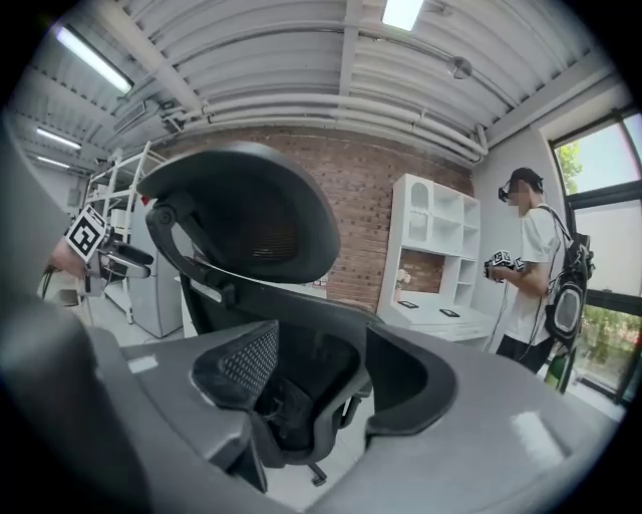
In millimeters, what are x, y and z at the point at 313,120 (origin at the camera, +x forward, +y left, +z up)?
(1355, 79, 1449)

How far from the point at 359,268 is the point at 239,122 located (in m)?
2.19

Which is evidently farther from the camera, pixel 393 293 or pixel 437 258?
pixel 437 258

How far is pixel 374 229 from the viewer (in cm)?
150.5

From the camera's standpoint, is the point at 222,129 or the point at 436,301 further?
the point at 222,129

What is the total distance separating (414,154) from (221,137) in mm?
2487

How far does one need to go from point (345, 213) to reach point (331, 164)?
0.57 meters

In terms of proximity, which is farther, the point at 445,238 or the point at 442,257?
the point at 442,257

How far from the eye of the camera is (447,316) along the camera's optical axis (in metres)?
0.94

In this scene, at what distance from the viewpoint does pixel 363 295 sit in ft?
5.00

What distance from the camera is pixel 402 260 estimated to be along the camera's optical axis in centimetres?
152.8

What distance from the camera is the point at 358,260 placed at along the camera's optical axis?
151.5cm

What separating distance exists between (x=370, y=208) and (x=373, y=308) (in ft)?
3.50

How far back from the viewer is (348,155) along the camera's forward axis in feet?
4.89

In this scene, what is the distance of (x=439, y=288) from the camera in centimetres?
152.5

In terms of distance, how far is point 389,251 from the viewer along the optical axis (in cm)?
141.0

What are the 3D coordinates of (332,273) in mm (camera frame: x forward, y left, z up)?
(1519, -120, -212)

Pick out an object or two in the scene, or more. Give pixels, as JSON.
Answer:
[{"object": "chair", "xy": [252, 216]}]
